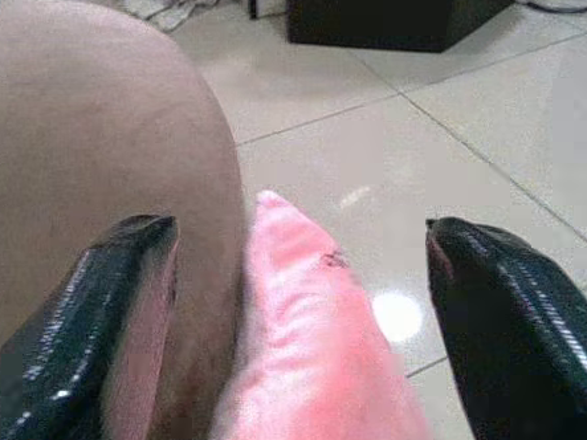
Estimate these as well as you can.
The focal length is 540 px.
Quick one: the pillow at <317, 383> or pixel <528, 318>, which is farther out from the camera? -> pillow at <317, 383>
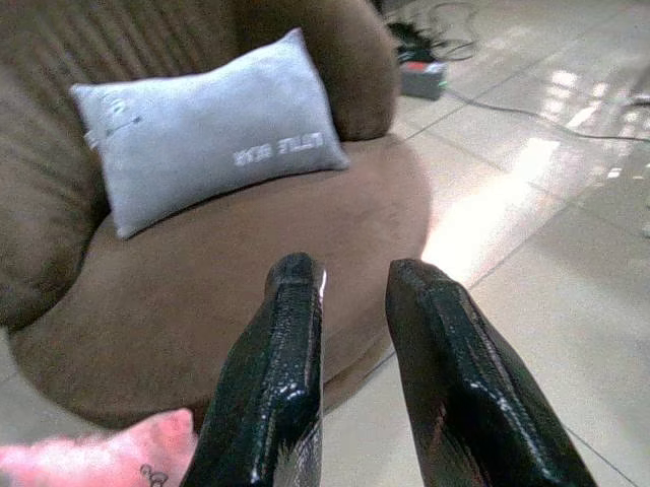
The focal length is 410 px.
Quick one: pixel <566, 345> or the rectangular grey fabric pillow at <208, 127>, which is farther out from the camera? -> pixel <566, 345>
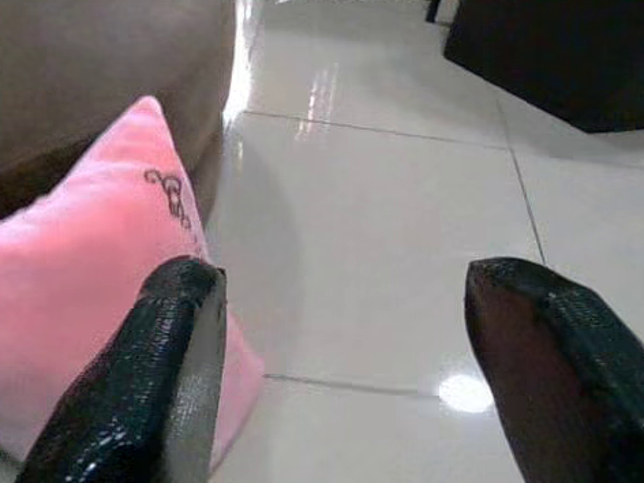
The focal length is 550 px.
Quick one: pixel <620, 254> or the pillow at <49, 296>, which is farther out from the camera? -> pixel <620, 254>
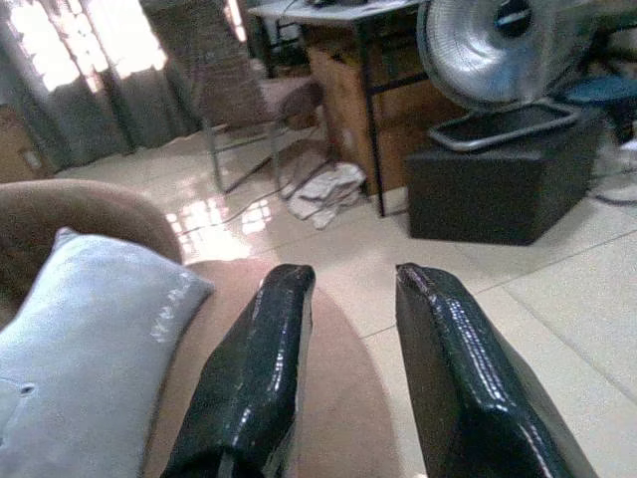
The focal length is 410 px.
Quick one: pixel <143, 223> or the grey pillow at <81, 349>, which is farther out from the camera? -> pixel <143, 223>
